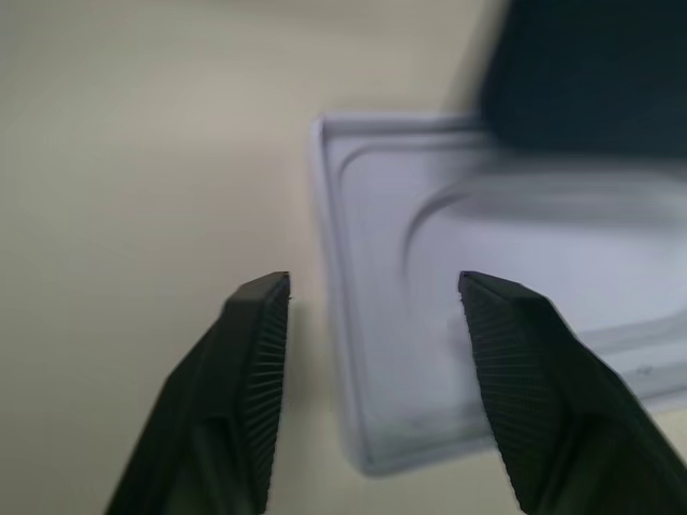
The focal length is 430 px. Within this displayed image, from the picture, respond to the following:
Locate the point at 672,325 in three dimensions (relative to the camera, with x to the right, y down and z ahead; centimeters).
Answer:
(10.8, 2.2, 13.5)

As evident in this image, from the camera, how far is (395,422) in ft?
0.343

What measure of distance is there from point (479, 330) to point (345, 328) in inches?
1.40

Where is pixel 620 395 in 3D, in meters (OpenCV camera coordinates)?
(0.042, 0.020, 0.062)

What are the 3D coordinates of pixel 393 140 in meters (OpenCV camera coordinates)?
(0.017, -0.037, 0.134)

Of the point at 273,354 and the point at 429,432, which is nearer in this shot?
the point at 273,354

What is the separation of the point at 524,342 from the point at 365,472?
0.169ft

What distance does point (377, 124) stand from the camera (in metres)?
0.131

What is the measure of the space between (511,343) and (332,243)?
0.059m

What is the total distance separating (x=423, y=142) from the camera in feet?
0.446

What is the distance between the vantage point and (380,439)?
10.2 cm

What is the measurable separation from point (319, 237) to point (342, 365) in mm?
35

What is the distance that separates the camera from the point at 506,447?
7.5cm

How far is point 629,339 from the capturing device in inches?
5.11

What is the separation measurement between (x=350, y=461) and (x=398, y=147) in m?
0.091

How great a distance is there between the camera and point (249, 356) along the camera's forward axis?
6.5cm

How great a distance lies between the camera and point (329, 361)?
4.17 inches

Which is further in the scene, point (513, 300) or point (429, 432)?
point (429, 432)

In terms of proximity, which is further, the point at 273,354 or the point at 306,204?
the point at 306,204

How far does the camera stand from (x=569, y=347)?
0.066 meters
